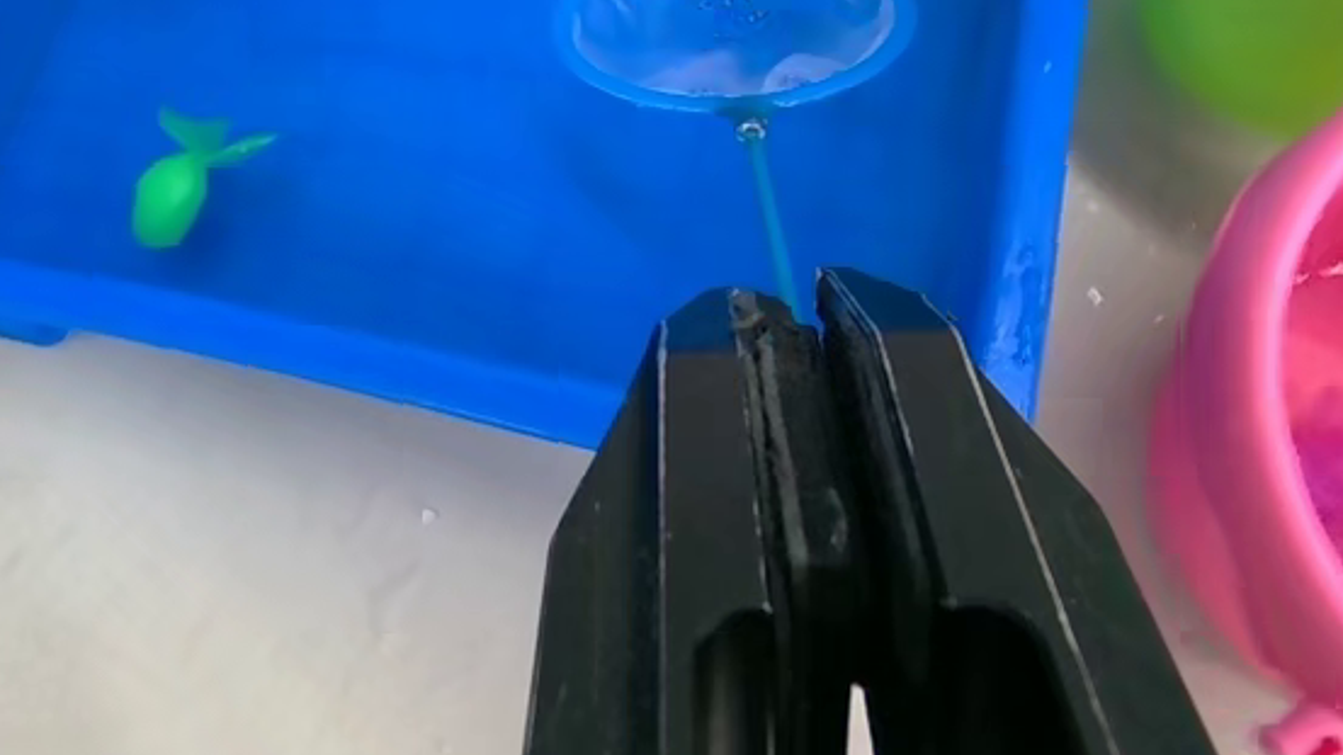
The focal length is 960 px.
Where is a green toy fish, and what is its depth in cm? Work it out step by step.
Pixel: (171, 190)
Opposite edges: (179, 244), (218, 122)
Span in the image = sqrt((218 - 179)**2 + (244 - 122)**2) = 128 px
Actual span ~ 3.3 cm
Distance = focal length * actual span / span in the image = 960 * 3.3 / 128 = 24.8 cm
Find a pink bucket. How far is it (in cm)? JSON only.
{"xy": [1341, 294], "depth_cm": 20.1}
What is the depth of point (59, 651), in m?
0.23
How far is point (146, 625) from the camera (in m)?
0.23
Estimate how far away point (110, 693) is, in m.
0.22
